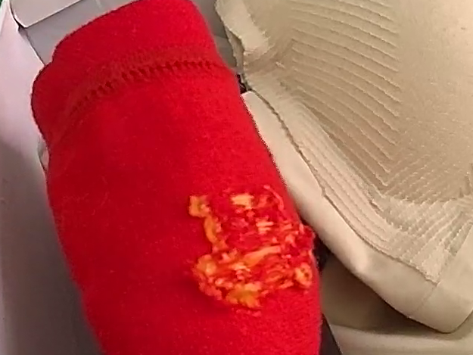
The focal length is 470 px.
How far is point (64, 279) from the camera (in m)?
0.152
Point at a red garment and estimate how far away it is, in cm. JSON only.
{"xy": [188, 247], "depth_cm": 8.4}
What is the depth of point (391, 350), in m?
0.126
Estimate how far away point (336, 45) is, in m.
0.147
